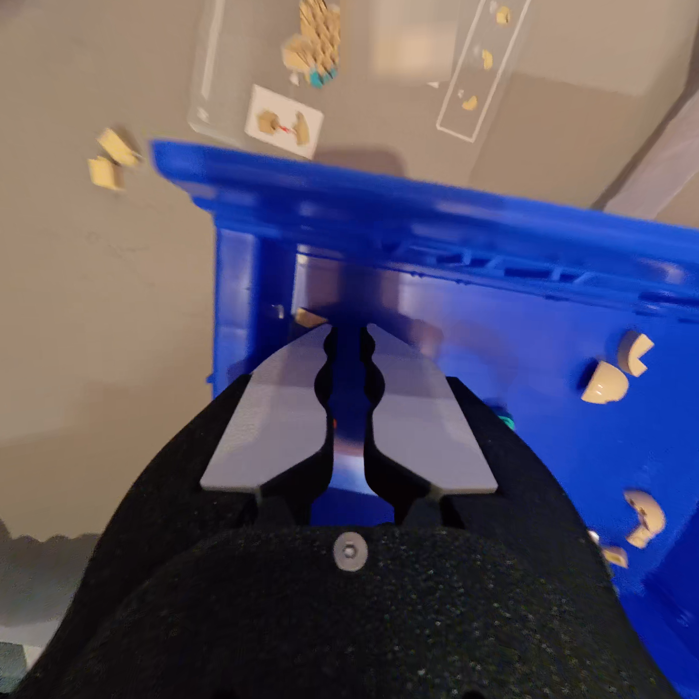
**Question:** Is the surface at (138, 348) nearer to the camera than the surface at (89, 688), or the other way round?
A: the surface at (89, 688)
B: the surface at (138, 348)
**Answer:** A: the surface at (89, 688)

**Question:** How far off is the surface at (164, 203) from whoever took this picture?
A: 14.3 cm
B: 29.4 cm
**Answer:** A: 14.3 cm

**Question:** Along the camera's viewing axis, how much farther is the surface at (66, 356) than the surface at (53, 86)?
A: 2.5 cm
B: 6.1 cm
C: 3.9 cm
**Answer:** C: 3.9 cm

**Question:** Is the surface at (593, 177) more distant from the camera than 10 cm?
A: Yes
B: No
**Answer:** A: Yes

